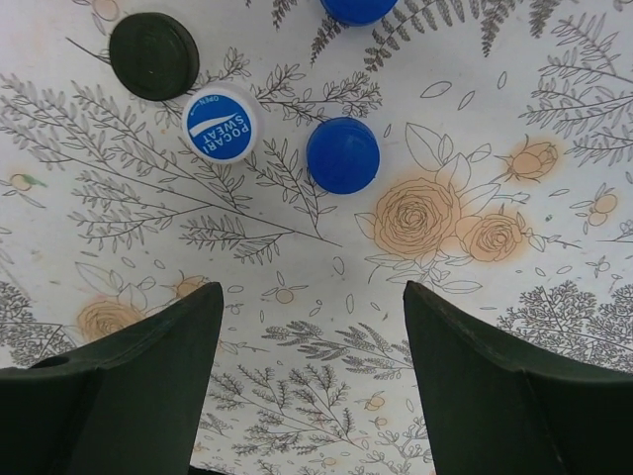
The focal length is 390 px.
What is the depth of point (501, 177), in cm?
17.3
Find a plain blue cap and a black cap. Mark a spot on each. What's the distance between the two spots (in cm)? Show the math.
Plain blue cap: pixel (343, 152), depth ≈ 15.4 cm
Black cap: pixel (154, 59), depth ≈ 13.8 cm
Gap in the image plane ≈ 7.5 cm
Depth gap = 15.4 − 13.8 = 1.6 cm
Distance = √(gap in the image plane² + depth gap²) = √(7.5² + 1.6²) = 7.7 cm
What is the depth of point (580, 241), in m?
0.19
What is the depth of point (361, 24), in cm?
13.6
